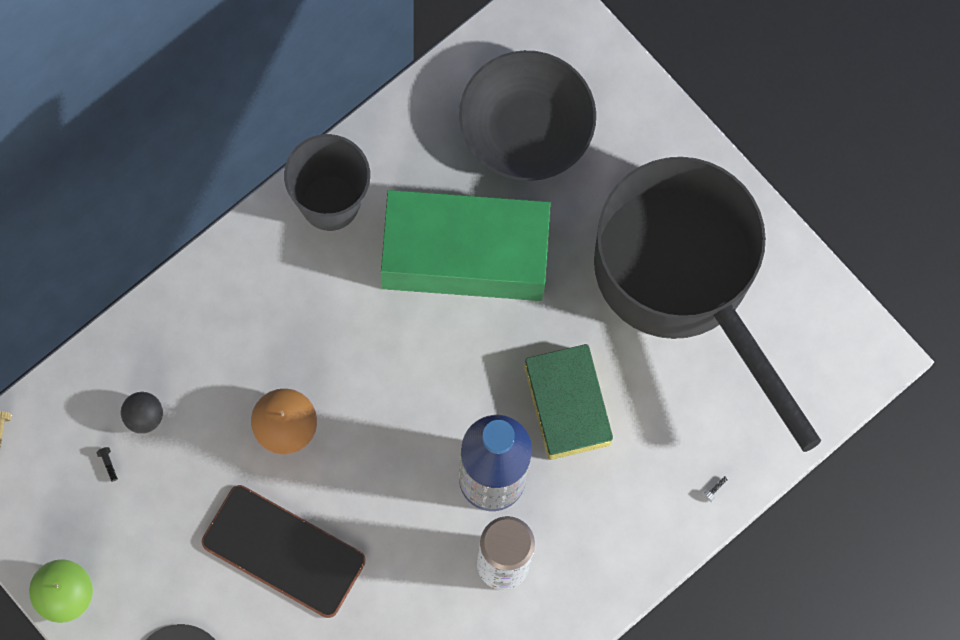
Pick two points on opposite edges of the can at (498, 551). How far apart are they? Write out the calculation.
Real span ≈ 5.1 cm
Opposite edges: (479, 547), (531, 558)
Span in pixels = √((531 − 479)² + (558 − 547)²) = 53 px
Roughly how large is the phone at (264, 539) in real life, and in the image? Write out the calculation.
Real span ≈ 15.5 cm
Opposite edges: (217, 513), (350, 588)
Span in pixels = √((350 − 217)² + (588 − 513)²) = 153 px
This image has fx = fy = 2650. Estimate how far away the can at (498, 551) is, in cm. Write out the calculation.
Depth = focal length × real span ÷ span in pixels = 2650 × 5.1 ÷ 53 = 255.0 cm
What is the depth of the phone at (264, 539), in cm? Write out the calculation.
Depth = focal length × real span ÷ span in pixels = 2650 × 15.5 ÷ 153 = 268.5 cm
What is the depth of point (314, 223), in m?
2.731
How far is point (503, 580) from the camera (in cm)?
260.6
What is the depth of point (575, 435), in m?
2.679
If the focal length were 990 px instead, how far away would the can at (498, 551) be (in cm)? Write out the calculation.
Depth = focal length × real span ÷ span in pixels = 990 × 5.1 ÷ 53 = 95.3 cm
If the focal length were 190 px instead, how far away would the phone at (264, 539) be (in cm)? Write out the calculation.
Depth = focal length × real span ÷ span in pixels = 190 × 15.5 ÷ 153 = 19.2 cm
